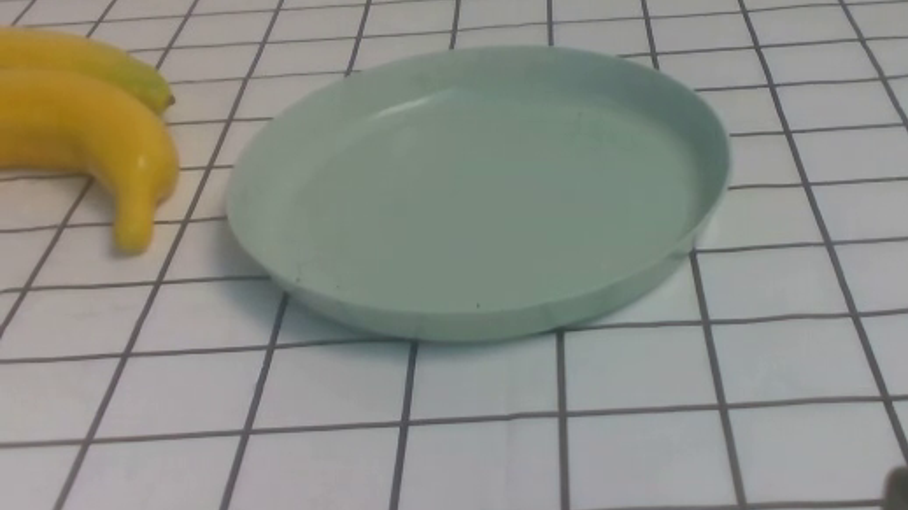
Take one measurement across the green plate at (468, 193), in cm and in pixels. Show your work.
Physical size ≈ 18.1 cm
Edge pixels: (228, 194), (721, 194)
Size in pixels = 721 − 228 = 493 px
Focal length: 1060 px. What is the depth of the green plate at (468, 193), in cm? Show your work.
Distance from the camera = focal length × physical size ÷ size in pixels = 1060 × 18.1 ÷ 493 = 38.9 cm
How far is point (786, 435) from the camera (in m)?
0.31
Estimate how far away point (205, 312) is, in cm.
36.8
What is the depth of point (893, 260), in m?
0.37
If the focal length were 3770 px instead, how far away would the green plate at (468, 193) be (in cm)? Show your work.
Distance from the camera = focal length × physical size ÷ size in pixels = 3770 × 18.1 ÷ 493 = 138.4 cm
